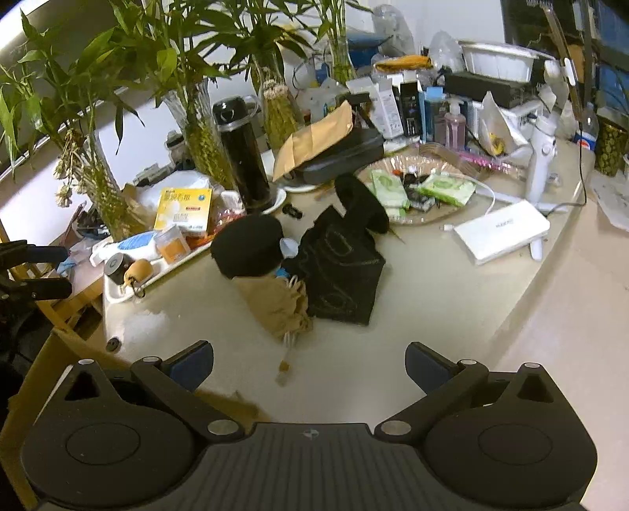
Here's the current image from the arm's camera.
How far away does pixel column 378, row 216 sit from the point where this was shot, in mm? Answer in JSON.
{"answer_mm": 397}
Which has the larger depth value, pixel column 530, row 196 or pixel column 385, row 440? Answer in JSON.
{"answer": "pixel column 530, row 196"}
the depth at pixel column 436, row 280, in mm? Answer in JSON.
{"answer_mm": 385}
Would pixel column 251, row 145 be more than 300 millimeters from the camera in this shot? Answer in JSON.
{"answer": true}
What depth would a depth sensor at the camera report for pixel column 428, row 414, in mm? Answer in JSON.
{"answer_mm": 61}
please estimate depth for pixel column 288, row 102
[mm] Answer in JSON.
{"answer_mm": 656}
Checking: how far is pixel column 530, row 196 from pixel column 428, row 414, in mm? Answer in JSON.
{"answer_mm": 511}
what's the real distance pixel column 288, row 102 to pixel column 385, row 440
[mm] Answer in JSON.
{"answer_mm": 765}
